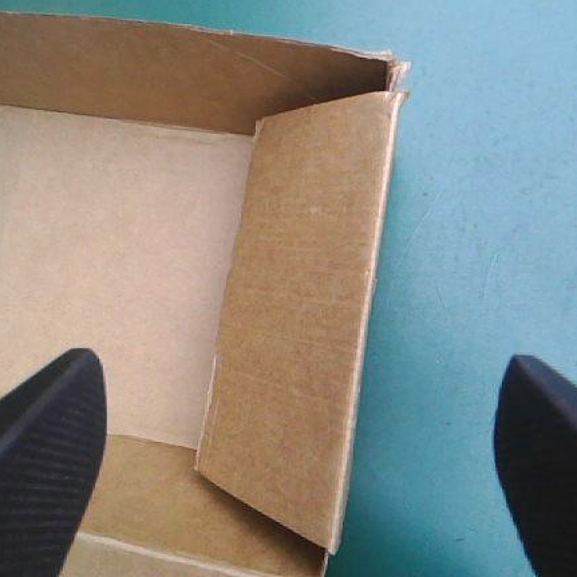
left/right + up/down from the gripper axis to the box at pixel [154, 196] The in-plane displacement from the gripper axis to the box at pixel [154, 196] amounts to 0.082 m to the left and 0.046 m down.
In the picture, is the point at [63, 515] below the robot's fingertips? Yes.
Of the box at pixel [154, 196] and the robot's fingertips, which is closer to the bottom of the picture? The robot's fingertips are nearer the bottom of the picture than the box at pixel [154, 196].
